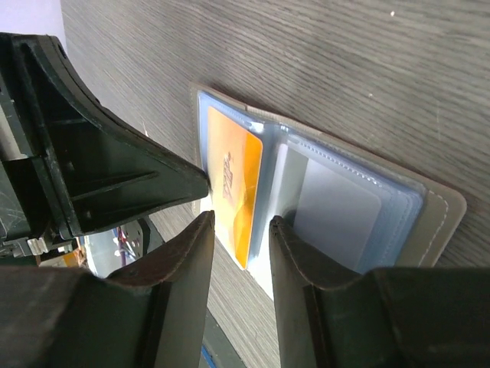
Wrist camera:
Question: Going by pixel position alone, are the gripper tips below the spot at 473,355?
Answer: No.

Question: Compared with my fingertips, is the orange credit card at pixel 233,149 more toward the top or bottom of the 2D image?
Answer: Top.

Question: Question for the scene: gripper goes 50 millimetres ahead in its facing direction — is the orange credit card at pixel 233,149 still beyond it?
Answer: No.

